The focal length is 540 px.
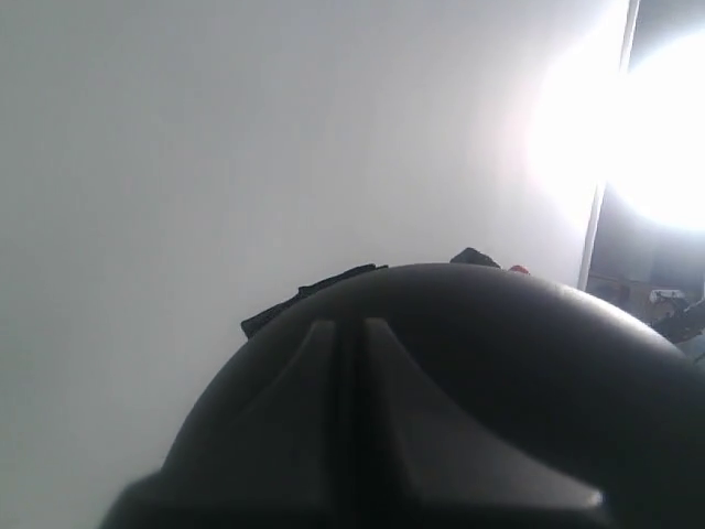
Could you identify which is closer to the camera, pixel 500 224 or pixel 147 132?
pixel 147 132

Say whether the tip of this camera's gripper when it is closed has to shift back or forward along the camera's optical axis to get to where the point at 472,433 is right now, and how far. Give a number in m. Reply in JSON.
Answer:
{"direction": "back", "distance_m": 0.048}

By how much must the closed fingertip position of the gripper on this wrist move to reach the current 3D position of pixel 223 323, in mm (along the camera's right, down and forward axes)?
(-139, 58, 468)

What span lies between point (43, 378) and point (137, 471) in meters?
0.14

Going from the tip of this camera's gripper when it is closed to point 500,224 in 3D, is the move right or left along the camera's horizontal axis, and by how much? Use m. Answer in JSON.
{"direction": "right", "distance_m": 0.276}

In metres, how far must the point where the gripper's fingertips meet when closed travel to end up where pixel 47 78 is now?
0.42

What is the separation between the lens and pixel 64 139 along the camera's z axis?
0.44 meters

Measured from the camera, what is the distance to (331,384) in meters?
0.09

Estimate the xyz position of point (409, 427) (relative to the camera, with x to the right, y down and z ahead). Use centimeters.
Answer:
(0.8, 2.5, 7.3)

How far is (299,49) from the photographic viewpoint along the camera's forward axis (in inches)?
22.38

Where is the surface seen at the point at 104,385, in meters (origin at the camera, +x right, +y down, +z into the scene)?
(-0.232, 0.136, 0.516)

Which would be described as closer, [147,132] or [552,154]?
[147,132]

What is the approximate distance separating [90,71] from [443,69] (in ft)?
1.58

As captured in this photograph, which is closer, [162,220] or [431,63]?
[162,220]

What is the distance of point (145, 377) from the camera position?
1.779 feet

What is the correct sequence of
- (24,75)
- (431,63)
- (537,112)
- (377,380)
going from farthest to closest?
(537,112) > (431,63) > (24,75) > (377,380)

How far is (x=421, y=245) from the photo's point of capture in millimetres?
822

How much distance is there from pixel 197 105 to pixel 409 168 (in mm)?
340

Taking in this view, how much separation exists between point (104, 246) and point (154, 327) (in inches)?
4.01

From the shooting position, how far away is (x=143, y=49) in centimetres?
46.5

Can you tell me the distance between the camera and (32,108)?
16.65 inches

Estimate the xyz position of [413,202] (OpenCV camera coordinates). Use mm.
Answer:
(92, -55, 784)

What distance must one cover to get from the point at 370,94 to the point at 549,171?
1.936ft

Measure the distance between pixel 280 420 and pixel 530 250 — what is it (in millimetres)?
1119

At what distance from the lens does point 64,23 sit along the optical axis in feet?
1.39

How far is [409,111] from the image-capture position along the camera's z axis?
0.73 m

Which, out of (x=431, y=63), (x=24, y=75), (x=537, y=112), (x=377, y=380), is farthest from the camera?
(x=537, y=112)
